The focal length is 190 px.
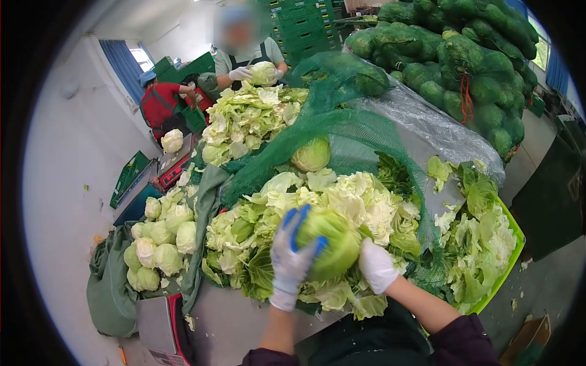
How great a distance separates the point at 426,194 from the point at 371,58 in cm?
96.9

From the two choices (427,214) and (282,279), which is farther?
(427,214)

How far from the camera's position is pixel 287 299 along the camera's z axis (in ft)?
1.032

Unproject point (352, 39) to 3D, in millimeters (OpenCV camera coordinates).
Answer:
(294, -1057, 951)

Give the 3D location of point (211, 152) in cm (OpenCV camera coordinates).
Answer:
(-46.4, -18.9, 79.1)

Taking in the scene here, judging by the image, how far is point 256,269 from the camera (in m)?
0.476

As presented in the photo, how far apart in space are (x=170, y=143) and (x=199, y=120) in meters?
0.984

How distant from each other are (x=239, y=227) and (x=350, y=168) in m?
0.437

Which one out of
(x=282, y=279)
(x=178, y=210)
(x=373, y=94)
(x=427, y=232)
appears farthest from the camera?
(x=373, y=94)

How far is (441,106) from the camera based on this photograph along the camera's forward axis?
0.673 m

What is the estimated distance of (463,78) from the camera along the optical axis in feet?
1.519

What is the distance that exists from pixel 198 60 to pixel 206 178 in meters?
2.859

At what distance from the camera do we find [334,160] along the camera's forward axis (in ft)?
2.212

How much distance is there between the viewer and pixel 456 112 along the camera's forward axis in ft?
1.988

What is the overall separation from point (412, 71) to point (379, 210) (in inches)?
30.38

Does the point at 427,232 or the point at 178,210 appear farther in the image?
the point at 178,210

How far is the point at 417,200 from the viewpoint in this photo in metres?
0.519

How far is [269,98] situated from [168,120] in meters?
1.129

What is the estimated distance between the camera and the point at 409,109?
2.475ft

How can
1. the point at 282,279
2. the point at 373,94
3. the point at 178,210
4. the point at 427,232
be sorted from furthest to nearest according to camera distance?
the point at 373,94, the point at 178,210, the point at 427,232, the point at 282,279

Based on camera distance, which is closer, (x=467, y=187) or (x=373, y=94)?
(x=467, y=187)

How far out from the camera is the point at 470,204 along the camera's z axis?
0.439 metres

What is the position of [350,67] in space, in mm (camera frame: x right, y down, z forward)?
(240, -736, 903)
